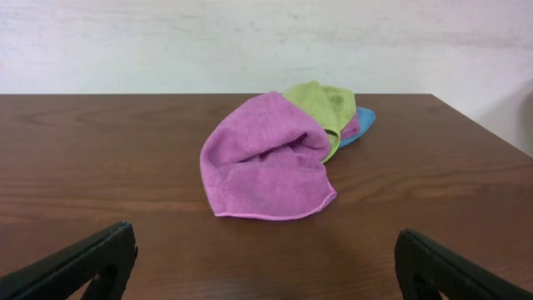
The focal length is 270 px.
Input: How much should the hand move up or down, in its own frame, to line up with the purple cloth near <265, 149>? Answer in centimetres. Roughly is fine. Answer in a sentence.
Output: The TCP, moving up or down in gripper coordinates to center on the purple cloth near <265, 149>, needs to go 8 cm down.
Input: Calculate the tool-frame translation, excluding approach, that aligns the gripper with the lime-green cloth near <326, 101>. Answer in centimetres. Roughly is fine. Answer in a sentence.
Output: Move 10 cm to the right and 4 cm down.
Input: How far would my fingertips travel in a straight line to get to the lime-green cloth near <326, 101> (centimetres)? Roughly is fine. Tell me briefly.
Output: roughly 37 cm
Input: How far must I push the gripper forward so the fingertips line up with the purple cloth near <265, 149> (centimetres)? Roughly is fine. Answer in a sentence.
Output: I'd say 25 cm.
